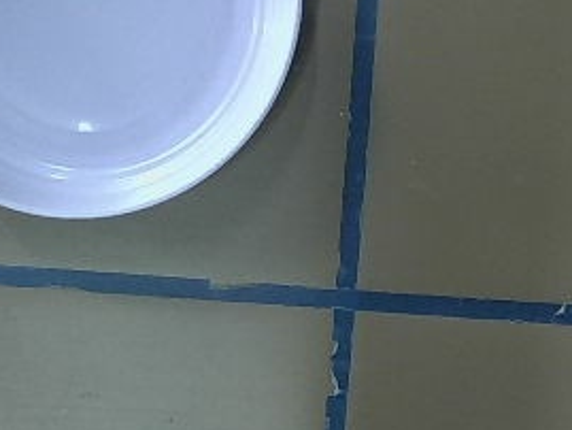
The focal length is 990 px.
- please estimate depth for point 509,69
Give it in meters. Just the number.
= 0.460
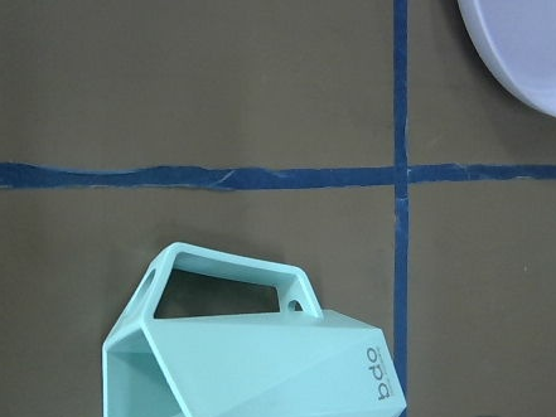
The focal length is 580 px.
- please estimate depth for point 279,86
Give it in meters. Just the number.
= 0.278
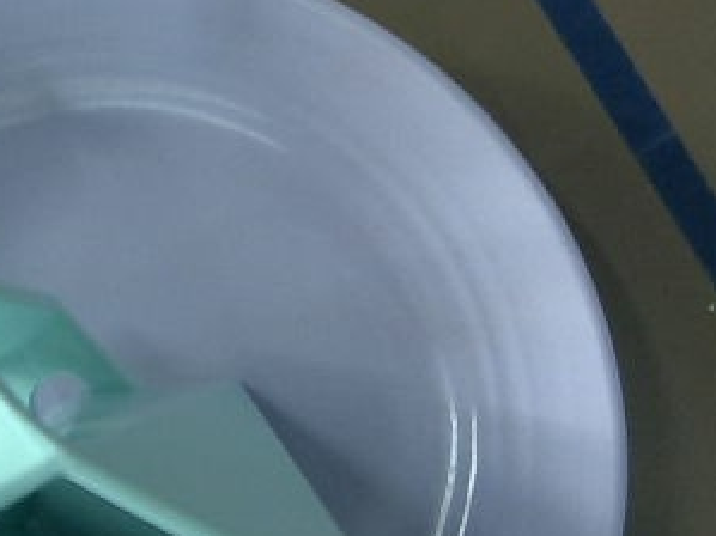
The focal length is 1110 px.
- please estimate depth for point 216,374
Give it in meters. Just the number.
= 0.231
